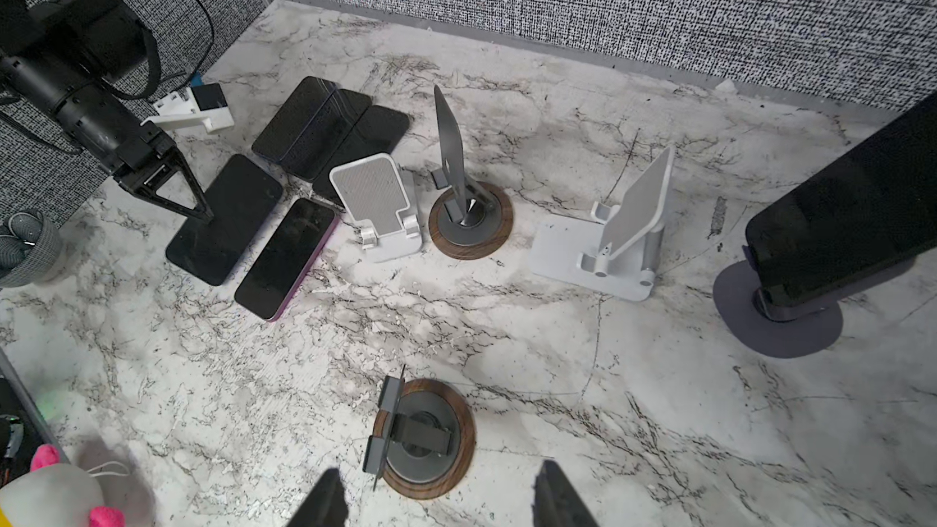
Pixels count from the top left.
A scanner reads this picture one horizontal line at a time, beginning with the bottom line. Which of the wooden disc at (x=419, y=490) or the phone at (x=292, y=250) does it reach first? the wooden disc
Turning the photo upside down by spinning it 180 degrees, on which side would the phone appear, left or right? right
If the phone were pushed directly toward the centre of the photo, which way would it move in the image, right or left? right
